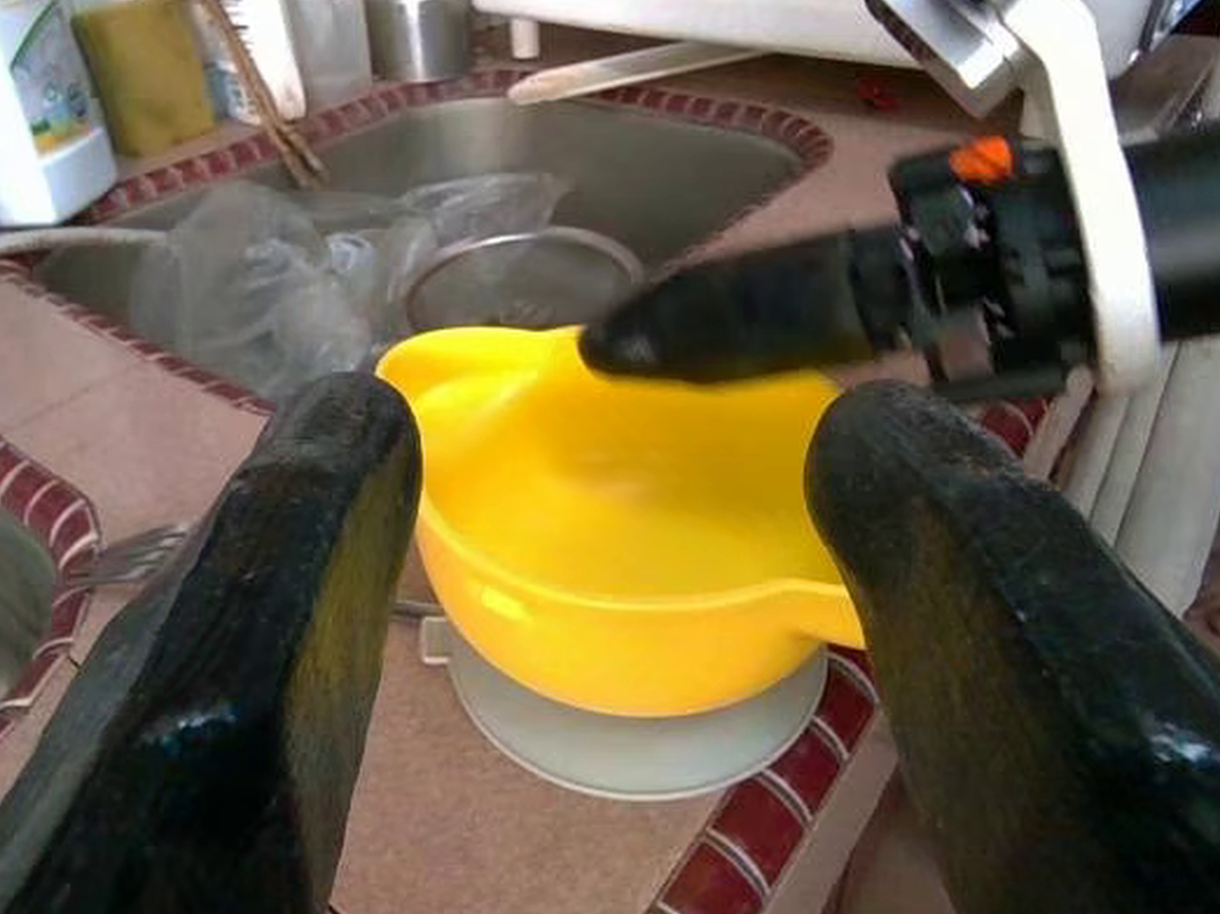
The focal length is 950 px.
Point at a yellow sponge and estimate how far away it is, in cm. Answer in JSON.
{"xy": [141, 43], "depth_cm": 58.3}
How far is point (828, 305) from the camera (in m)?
0.198
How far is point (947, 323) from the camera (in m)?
0.196
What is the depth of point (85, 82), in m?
0.521
